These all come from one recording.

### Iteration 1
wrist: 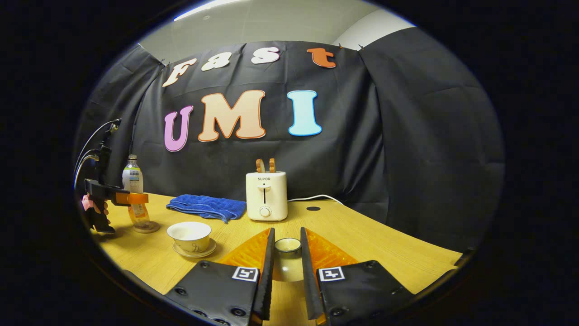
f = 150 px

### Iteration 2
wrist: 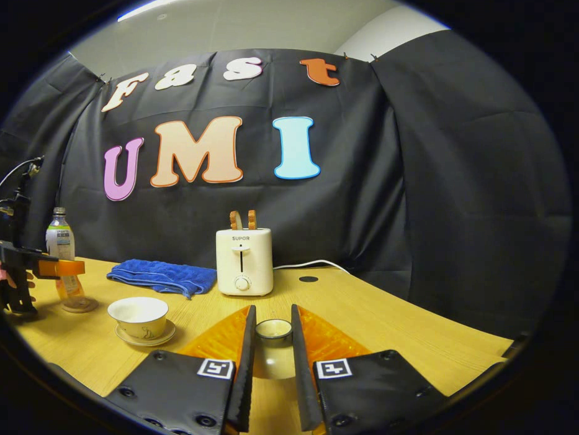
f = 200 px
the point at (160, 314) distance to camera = 198mm
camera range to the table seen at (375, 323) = 274mm
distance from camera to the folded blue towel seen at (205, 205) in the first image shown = 462mm
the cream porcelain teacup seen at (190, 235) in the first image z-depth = 207mm
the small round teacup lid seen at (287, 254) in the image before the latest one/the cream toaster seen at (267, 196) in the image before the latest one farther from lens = The cream toaster
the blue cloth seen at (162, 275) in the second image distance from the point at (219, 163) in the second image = 501mm
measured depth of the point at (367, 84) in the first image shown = 683mm
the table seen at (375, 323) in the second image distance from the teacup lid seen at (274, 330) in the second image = 256mm
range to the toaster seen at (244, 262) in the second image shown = 418mm
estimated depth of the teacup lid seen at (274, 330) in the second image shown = 112mm
